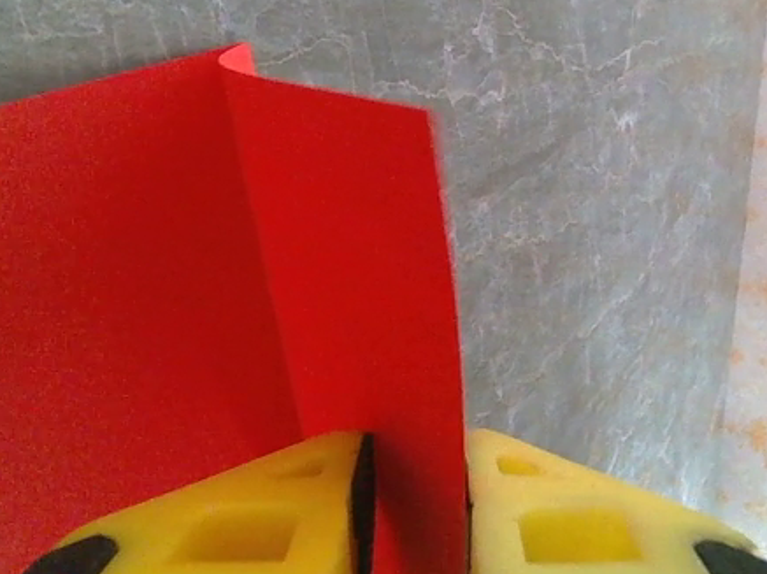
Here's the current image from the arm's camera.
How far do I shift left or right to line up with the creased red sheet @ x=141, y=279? 0.047 m to the left, more or less.
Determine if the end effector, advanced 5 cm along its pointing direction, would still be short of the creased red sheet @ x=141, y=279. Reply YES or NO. NO
